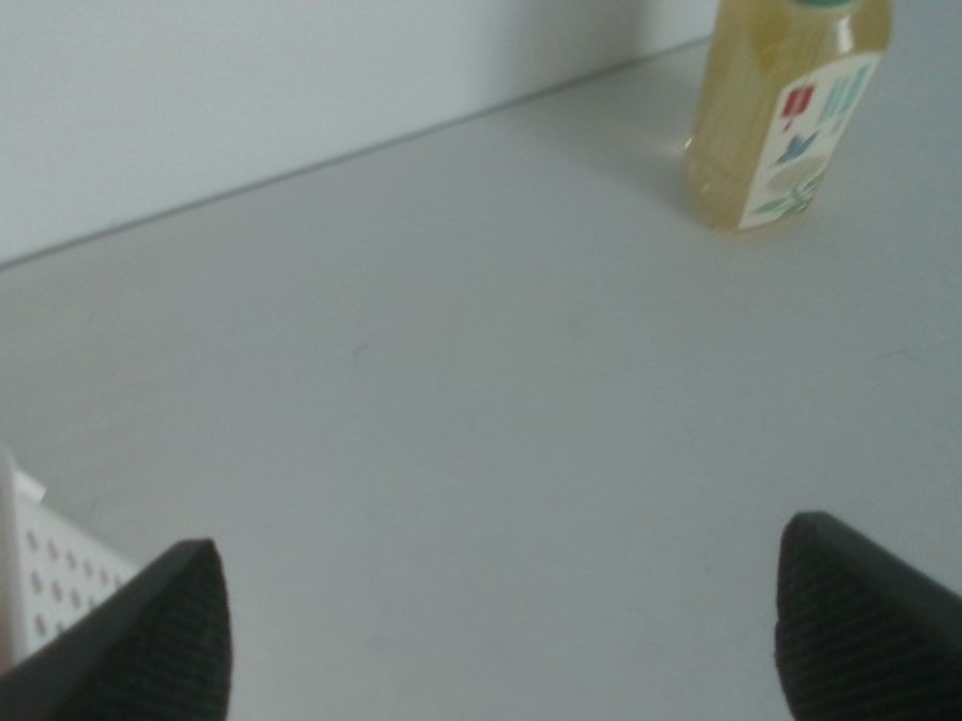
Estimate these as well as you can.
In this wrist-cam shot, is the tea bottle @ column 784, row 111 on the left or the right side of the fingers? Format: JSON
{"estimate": "right"}
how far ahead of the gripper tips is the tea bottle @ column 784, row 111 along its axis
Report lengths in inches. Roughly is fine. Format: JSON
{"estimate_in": 11}
